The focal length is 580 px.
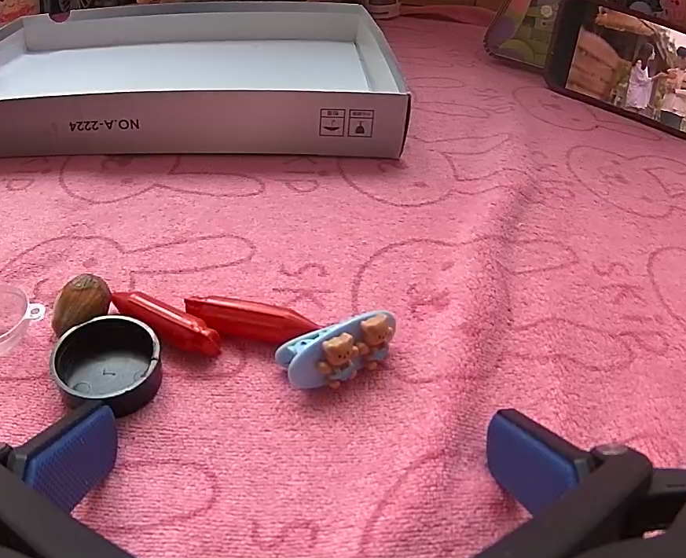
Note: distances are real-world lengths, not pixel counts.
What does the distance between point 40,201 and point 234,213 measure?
92mm

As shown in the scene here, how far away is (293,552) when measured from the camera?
0.129 metres

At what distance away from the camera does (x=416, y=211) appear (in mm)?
255

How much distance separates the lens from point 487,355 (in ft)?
0.608

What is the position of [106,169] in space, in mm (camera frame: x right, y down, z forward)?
(-115, -54, 266)

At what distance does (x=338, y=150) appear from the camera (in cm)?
28.6

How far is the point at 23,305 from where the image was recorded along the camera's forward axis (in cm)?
18.7

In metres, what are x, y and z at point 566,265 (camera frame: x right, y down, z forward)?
(0.092, -0.006, 0.230)

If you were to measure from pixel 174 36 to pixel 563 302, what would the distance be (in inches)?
15.08

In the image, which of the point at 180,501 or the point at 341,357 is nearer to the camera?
the point at 180,501

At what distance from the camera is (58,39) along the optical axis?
0.432m

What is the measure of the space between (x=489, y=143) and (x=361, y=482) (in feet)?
0.741

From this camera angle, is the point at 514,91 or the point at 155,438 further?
the point at 514,91

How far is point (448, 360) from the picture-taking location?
0.600 feet

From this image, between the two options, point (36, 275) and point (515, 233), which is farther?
point (515, 233)

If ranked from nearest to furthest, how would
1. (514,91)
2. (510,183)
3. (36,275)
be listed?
(36,275)
(510,183)
(514,91)

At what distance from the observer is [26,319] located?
18.0cm

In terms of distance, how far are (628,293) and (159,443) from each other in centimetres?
18.3

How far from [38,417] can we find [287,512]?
3.08 inches

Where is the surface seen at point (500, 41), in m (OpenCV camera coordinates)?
(0.131, -0.194, 0.443)

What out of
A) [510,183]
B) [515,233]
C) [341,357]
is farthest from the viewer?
[510,183]

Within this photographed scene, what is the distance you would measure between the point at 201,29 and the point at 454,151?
0.260 meters

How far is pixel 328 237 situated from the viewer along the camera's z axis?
23.4 cm
